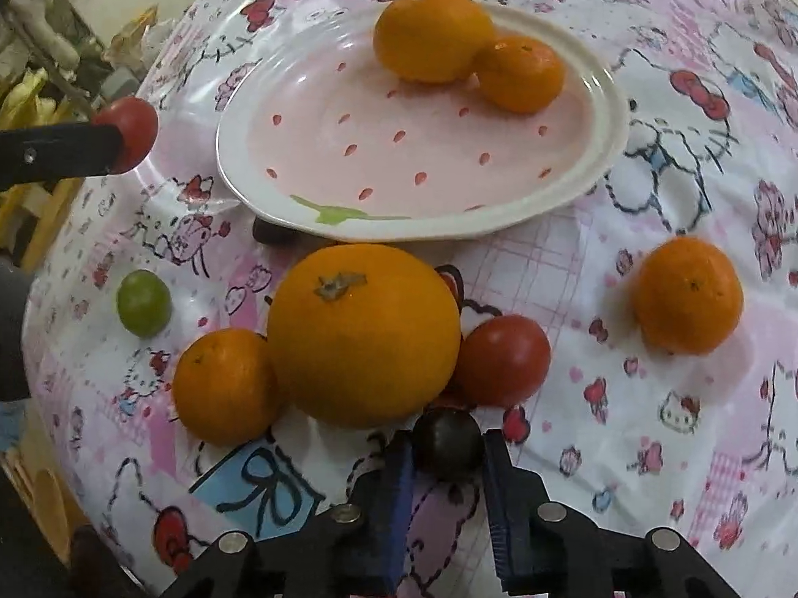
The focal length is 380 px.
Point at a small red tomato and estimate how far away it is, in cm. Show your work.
Location: (502, 363)
Edge pixels: (492, 406), (515, 314)
Size in pixels = √((515 − 492)² + (406 − 314)²) = 95 px
Actual size ≈ 3.0 cm
Depth = focal length × actual size / size in pixels = 380 × 3.0 / 95 = 12.0 cm
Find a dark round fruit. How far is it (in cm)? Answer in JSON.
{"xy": [448, 443], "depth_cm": 10.9}
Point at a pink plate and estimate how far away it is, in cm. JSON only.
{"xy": [326, 145], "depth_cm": 16.2}
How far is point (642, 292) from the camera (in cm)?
12.1
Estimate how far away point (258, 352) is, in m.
0.12
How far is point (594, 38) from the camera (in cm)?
17.0
